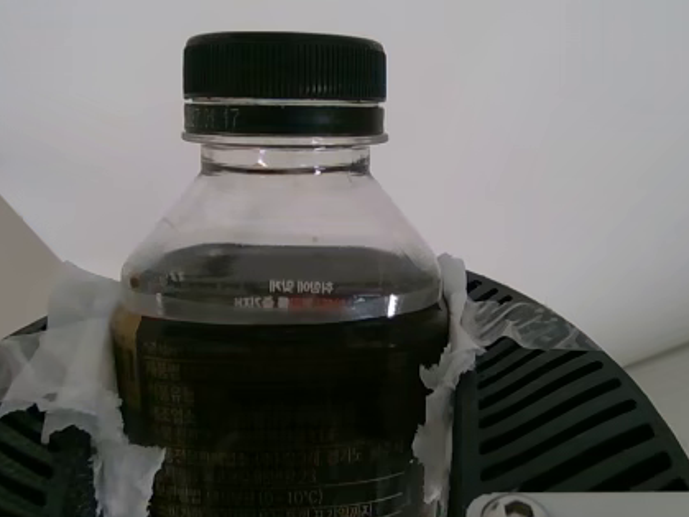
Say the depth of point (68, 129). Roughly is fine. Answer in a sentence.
From the viewpoint of this photo, point (68, 129) is 28 in away.
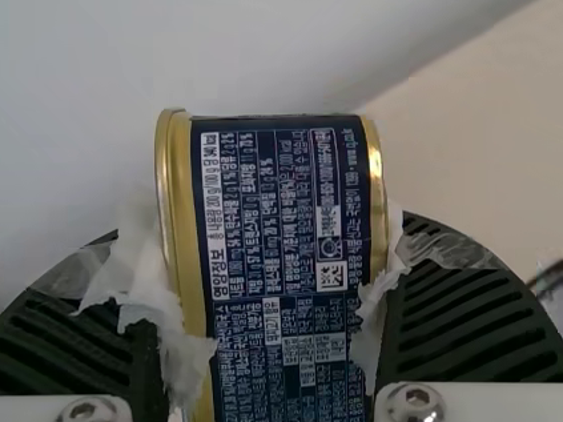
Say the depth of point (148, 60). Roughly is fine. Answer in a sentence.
From the viewpoint of this photo, point (148, 60) is 14 in away.
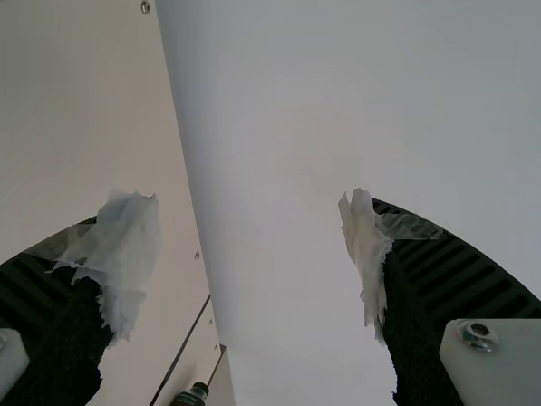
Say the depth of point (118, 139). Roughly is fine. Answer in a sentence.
From the viewpoint of this photo, point (118, 139) is 15 in away.
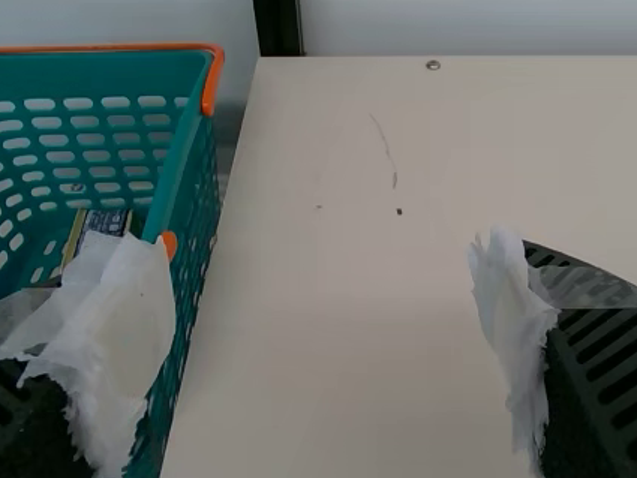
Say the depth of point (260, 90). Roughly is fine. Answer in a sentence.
From the viewpoint of this photo, point (260, 90) is 21 in away.
